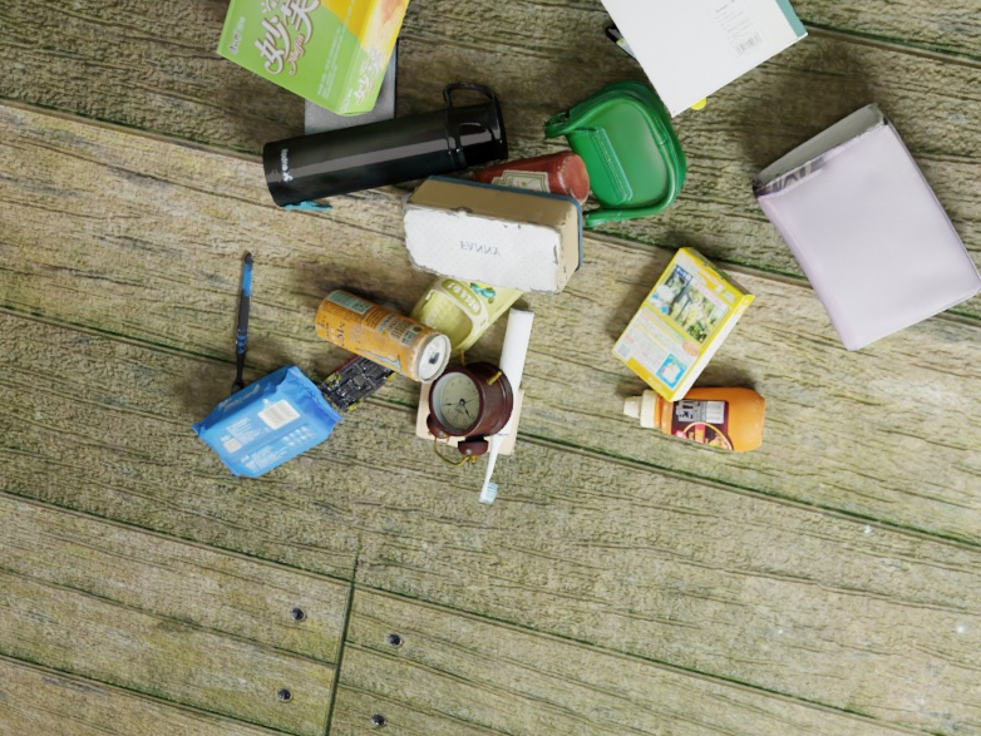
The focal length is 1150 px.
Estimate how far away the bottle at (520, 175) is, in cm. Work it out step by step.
Opposite edges: (470, 174), (586, 201)
Real size ~ 12.1 cm
Size in pixels = sqrt((586 - 470)**2 + (201 - 174)**2) = 119 px
Distance = focal length * real size / size in pixels = 1150 * 12.1 / 119 = 116.9 cm
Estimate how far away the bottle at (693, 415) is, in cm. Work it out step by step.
Opposite edges: (622, 413), (765, 413)
Real size ~ 15.2 cm
Size in pixels = 765 - 622 = 143 px
Distance = focal length * real size / size in pixels = 1150 * 15.2 / 143 = 122.2 cm
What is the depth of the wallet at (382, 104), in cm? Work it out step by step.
Opposite edges: (304, 132), (396, 77)
Real size ~ 11.2 cm
Size in pixels = sqrt((396 - 304)**2 + (132 - 77)**2) = 107 px
Distance = focal length * real size / size in pixels = 1150 * 11.2 / 107 = 120.4 cm
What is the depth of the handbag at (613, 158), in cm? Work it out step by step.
Opposite edges: (595, 92), (650, 216)
Real size ~ 13.5 cm
Size in pixels = sqrt((650 - 595)**2 + (216 - 92)**2) = 136 px
Distance = focal length * real size / size in pixels = 1150 * 13.5 / 136 = 114.2 cm
